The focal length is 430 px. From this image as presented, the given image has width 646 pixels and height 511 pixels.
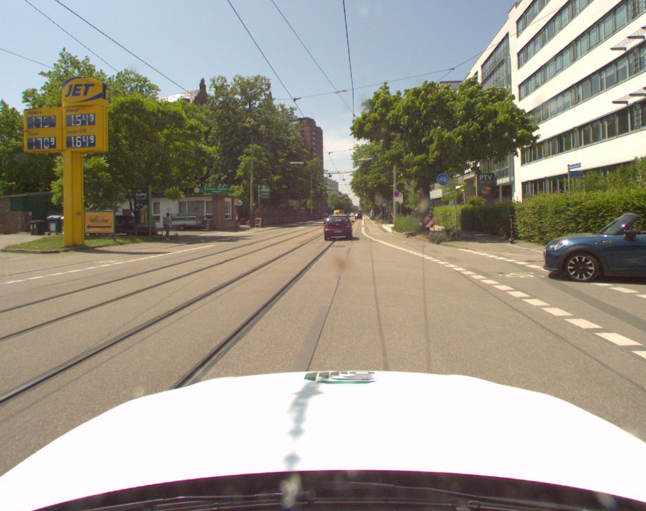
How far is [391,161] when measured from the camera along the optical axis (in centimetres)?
2567

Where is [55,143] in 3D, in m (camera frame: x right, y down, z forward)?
(-12.64, -5.28, 20.37)

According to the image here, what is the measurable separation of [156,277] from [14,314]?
431cm

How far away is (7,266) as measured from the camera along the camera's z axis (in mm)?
15576

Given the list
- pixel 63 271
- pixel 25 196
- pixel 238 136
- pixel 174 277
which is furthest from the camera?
pixel 238 136

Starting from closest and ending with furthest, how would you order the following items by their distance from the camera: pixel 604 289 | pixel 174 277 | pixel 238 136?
pixel 604 289
pixel 174 277
pixel 238 136

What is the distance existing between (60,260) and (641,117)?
2930 cm

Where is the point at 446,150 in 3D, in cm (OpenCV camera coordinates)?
(583, -489, 1981)

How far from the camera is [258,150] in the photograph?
5535 cm

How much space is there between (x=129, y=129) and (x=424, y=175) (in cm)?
1971

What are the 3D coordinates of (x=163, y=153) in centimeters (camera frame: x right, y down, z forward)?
(-1190, -763, 3202)

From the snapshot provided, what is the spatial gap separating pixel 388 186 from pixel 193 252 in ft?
138

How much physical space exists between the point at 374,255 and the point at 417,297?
8.10 m

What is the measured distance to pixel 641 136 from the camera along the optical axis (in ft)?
74.6

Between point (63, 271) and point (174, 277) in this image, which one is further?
point (63, 271)

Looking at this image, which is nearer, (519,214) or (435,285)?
(435,285)

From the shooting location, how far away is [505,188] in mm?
48231

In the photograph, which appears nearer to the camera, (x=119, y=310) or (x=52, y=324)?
(x=52, y=324)

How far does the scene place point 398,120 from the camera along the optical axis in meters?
22.4

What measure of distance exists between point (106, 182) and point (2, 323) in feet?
69.3

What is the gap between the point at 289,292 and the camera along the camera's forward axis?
8.77m

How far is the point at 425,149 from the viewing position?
22064mm

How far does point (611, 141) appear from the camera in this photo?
25.5 m
